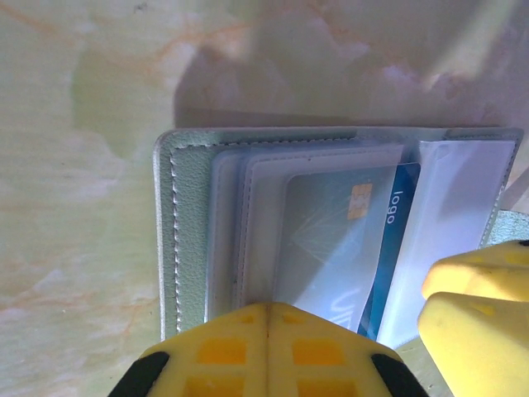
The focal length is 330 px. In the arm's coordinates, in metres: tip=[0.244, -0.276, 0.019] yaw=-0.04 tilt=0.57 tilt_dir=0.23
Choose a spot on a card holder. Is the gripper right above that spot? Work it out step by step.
Card holder: pixel (207, 189)
Where the gripper would land: (268, 299)
Error right in the picture ≈ -0.015 m
Error up in the picture ≈ 0.036 m
Picture right, in the arm's axes = (cos(yaw), sin(yaw)) = (cos(-0.04), sin(-0.04)) = (0.999, -0.040)
Picture up, in the arm's axes = (-sin(yaw), cos(yaw)) = (0.040, 0.999)
Move = error right × picture right + error up × picture up = -0.015 × (0.999, -0.040) + 0.036 × (0.040, 0.999) = (-0.014, 0.037) m
New position = tip + move = (0.244, -0.276) + (-0.014, 0.037) = (0.230, -0.239) m
Length of the move = √((-0.014)² + 0.037²) = 0.040 m
Lined up (within 0.02 m)? 0.040 ≥ 0.02, so no
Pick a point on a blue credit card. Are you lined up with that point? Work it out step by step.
Blue credit card: pixel (407, 174)
Where the gripper would land: (268, 299)
Error right in the picture ≈ 0.050 m
Error up in the picture ≈ 0.032 m
Picture right, in the arm's axes = (cos(yaw), sin(yaw)) = (cos(-0.04), sin(-0.04)) = (0.999, -0.040)
Picture up, in the arm's axes = (-sin(yaw), cos(yaw)) = (0.040, 0.999)
Move = error right × picture right + error up × picture up = 0.050 × (0.999, -0.040) + 0.032 × (0.040, 0.999) = (0.051, 0.030) m
New position = tip + move = (0.244, -0.276) + (0.051, 0.030) = (0.295, -0.246) m
Length of the move = √(0.051² + 0.030²) = 0.059 m
Lined up (within 0.02 m)? 0.059 ≥ 0.02, so no
